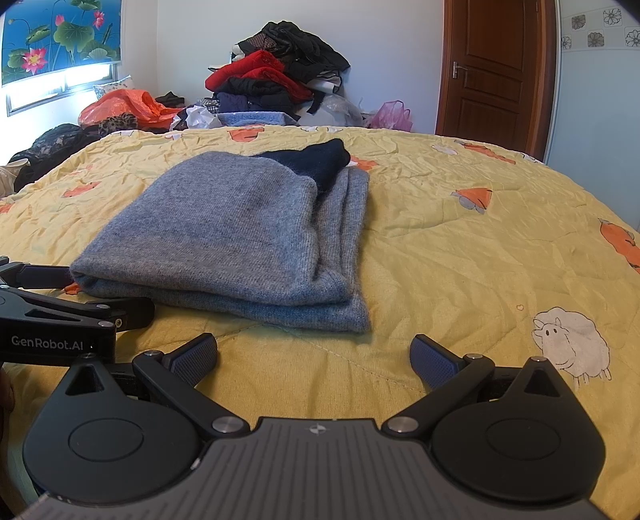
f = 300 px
Is distance camera to pixel [105, 244] smaller than 40 centimeters? (Y/N) -> Y
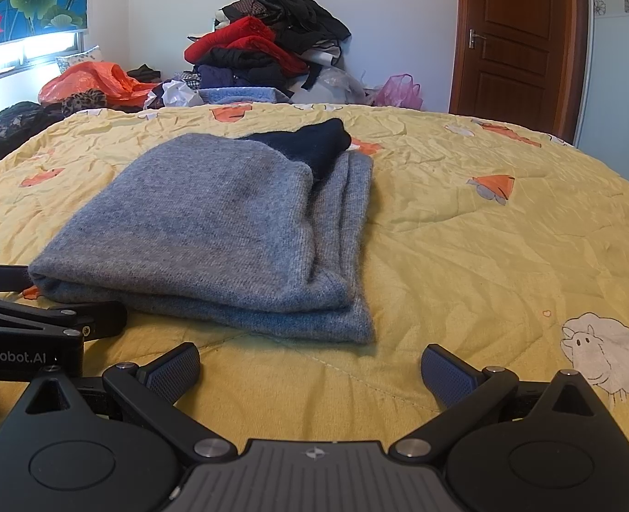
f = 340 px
Is distance camera to pixel [178, 412] smaller than 4 centimeters? (Y/N) -> N
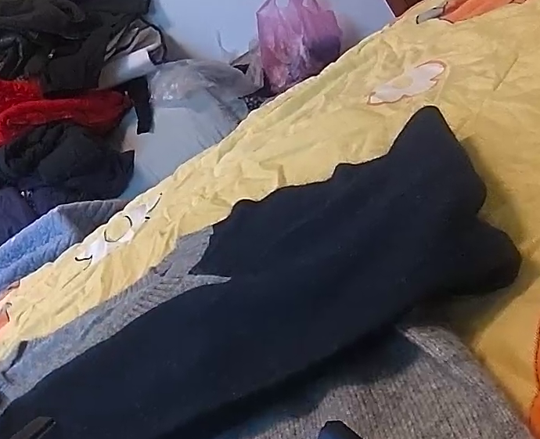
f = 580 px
Is distance camera to pixel [131, 36] smaller than 400 centimeters? (Y/N) -> Y
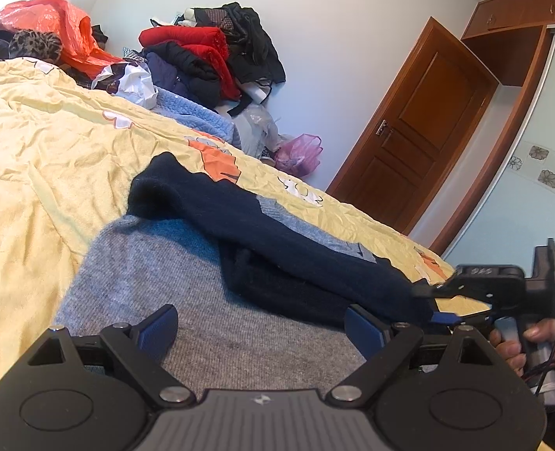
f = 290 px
Is distance camera to pixel [134, 224] smaller than 40 centimeters? (Y/N) -> Y
